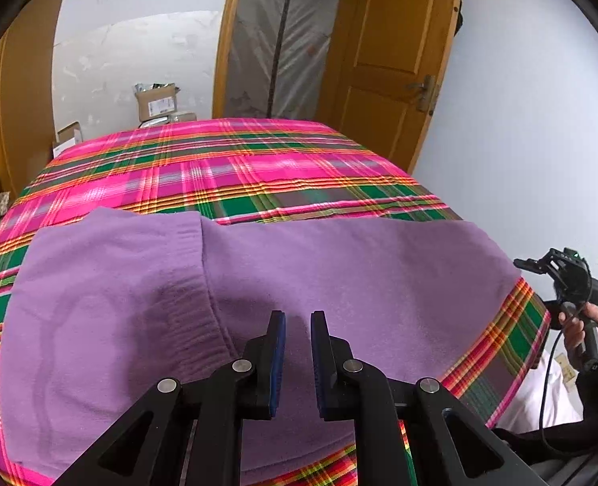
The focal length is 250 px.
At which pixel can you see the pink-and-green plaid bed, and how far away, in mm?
(238, 167), 347 mm

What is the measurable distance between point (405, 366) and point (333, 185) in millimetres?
265

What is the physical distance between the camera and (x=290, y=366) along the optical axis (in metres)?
0.126

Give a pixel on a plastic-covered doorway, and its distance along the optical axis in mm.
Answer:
[286, 47], 1324 mm

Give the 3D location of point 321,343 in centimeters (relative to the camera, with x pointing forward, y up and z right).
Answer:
(9.0, -3.9, 0.9)

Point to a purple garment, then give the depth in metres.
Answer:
(342, 283), 0.186 metres

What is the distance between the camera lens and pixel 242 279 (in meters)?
0.165

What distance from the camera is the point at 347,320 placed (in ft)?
0.528

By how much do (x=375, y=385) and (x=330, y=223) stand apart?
0.182 m

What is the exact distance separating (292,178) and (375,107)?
1.142 meters

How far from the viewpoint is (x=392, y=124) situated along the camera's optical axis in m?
1.087

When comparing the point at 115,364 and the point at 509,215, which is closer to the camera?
the point at 115,364

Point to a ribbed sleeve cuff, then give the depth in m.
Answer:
[190, 299], 0.126 m

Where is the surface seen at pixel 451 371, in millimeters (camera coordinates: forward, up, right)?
(142, -96, 116)

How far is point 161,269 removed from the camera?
13.8 centimetres

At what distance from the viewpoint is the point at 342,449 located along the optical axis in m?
0.097

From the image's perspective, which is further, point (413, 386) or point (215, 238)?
point (215, 238)

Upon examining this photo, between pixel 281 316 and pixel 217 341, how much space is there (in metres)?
0.038

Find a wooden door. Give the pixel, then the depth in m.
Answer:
(386, 79), 1.038 m

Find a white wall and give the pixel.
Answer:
(522, 159)

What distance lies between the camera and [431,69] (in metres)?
0.764

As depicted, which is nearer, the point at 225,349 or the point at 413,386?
the point at 413,386

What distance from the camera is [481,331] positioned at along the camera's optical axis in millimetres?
172
